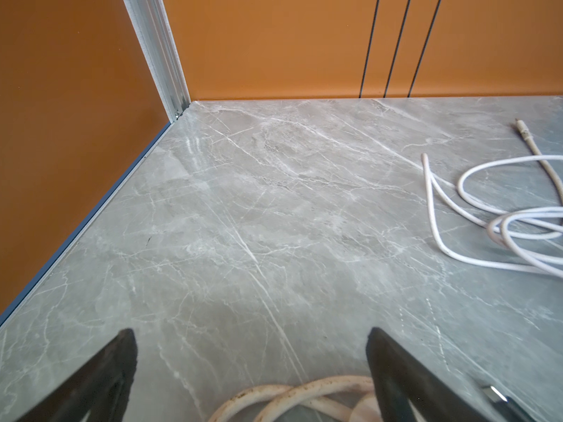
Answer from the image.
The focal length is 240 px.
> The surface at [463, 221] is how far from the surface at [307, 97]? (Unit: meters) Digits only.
0.306
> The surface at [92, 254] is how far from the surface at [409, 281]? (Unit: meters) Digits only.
0.276
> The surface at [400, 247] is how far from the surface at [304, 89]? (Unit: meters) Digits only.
0.317
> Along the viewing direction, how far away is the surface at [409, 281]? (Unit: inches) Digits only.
7.4
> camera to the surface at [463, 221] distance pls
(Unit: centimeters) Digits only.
22.1
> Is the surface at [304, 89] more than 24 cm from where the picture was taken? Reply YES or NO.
YES
